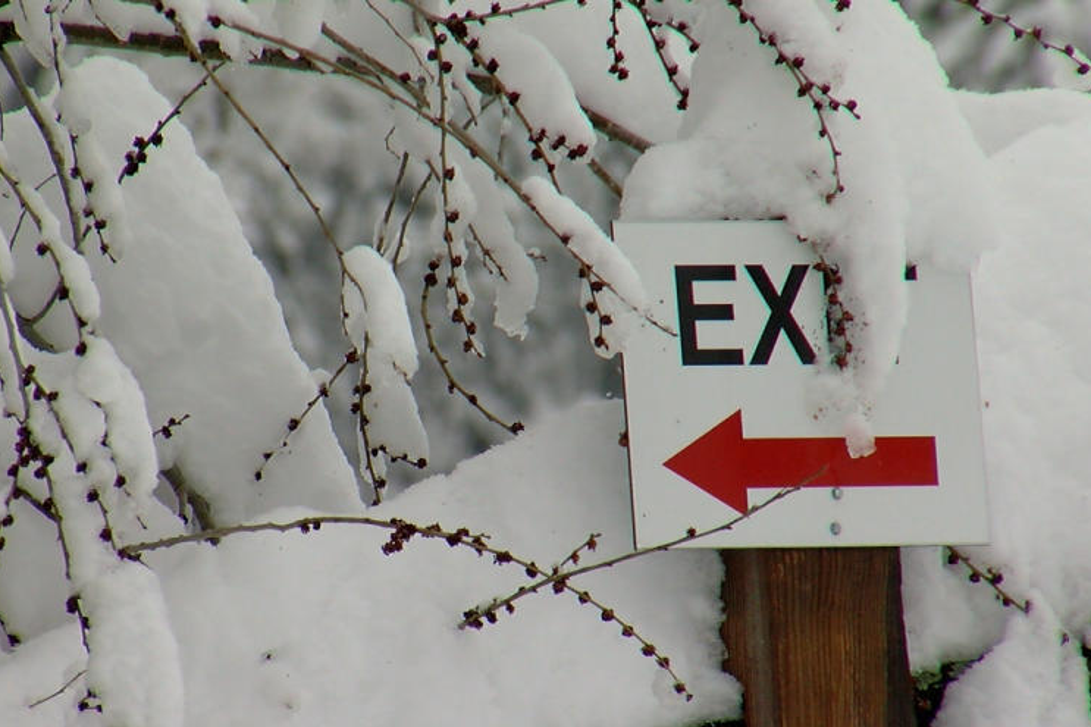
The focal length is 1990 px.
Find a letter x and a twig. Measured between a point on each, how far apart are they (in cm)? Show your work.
Letter x: pixel (780, 315), depth: about 165.8 cm
Twig: pixel (636, 554), depth: about 162.7 cm
Difference across the image: about 23.2 cm
Depth difference = 165.8 - 162.7 = 3.1 cm
Total distance = sqrt(difference across the image^2 + depth difference^2) = sqrt(23.2^2 + 3.1^2) = 23.4 cm
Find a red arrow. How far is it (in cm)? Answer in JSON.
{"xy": [798, 463], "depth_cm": 164.6}
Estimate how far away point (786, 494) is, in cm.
162.3
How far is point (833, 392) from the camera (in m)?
1.636
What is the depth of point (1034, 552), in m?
1.742
